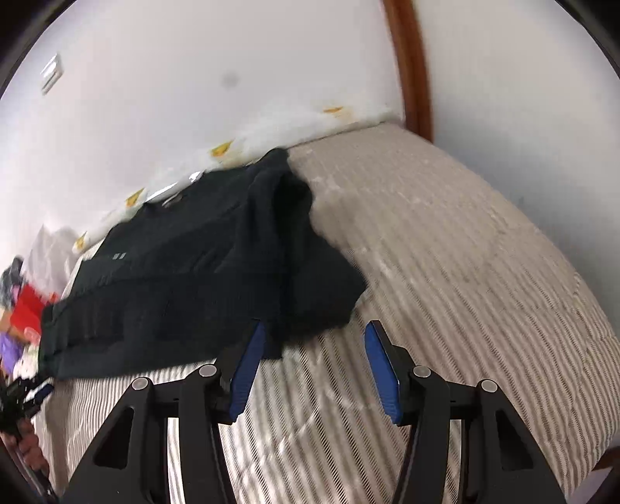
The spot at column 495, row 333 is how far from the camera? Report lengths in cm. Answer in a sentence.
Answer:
The estimated depth of the spot at column 495, row 333 from the camera is 13.3 centimeters.
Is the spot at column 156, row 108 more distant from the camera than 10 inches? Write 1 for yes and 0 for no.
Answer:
1
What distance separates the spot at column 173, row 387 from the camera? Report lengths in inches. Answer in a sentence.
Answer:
In this image, the depth of the spot at column 173, row 387 is roughly 2.6 inches.
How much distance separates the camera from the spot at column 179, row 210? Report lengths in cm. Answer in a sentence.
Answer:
The distance between the lens and the spot at column 179, row 210 is 35.0 centimeters.
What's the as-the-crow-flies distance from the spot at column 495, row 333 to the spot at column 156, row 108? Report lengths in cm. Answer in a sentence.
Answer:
The estimated distance from the spot at column 156, row 108 to the spot at column 495, row 333 is 62.0 centimeters.
